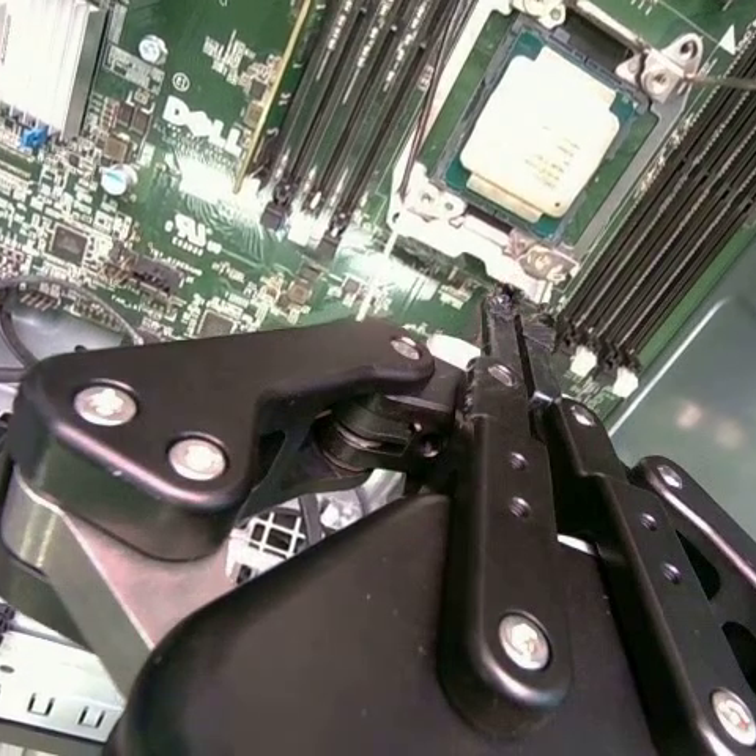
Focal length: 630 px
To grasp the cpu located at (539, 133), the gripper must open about 4.3 centimeters.
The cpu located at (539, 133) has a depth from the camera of 20.3 centimeters.
